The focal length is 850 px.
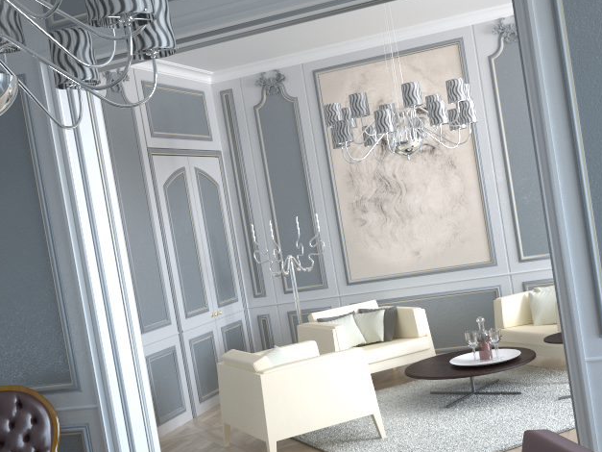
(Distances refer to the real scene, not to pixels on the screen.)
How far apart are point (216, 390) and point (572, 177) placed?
4.40 m

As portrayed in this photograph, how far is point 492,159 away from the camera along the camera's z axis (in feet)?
22.2

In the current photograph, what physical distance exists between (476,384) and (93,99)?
3338 mm

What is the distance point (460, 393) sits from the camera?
5.71 m

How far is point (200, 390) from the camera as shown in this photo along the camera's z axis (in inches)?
260

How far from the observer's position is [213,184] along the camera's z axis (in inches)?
290

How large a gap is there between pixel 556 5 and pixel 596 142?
1.68ft

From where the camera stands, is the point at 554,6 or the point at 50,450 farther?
the point at 50,450

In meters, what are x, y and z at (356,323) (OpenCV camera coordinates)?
(0.44, 0.76, 6.63)

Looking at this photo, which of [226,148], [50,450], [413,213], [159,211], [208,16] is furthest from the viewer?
[226,148]

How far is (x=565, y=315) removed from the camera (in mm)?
3117

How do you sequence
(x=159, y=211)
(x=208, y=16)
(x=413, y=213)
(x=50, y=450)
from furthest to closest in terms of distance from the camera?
(x=413, y=213) > (x=159, y=211) > (x=50, y=450) > (x=208, y=16)

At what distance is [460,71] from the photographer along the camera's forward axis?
6803 millimetres

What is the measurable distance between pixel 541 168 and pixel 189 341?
13.3ft

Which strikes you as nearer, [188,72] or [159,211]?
[159,211]

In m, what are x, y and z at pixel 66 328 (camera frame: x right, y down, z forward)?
(-1.06, 0.46, 3.90)

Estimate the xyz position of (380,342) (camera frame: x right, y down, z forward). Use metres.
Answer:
(0.62, 0.90, 6.55)

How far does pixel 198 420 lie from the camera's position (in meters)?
6.35

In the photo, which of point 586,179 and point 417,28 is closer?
point 586,179

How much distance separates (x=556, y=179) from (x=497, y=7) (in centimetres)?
387

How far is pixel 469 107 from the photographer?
5.40 meters

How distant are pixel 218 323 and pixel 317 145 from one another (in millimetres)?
1715

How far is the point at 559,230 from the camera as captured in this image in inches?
122
